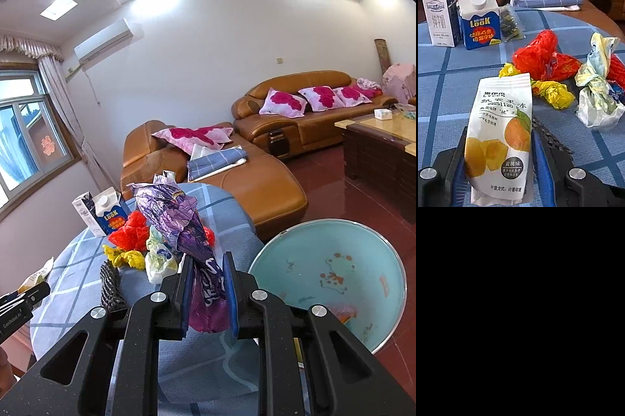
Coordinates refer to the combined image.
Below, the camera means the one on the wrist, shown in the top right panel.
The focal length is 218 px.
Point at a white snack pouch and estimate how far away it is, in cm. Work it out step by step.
Pixel: (500, 130)
Edge pixels: (466, 136), (531, 138)
Size in the image = sqrt((531 - 466)^2 + (138 - 136)^2) = 65 px
Physical size ≈ 3.3 cm
Distance = focal length * physical size / size in the image = 218 * 3.3 / 65 = 11.1 cm
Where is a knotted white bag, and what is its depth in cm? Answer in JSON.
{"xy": [597, 87], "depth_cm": 25.6}
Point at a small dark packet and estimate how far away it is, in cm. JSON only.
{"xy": [510, 22], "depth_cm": 45.7}
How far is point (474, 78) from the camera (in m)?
0.35
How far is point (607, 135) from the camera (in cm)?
24.2
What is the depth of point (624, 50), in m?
0.38
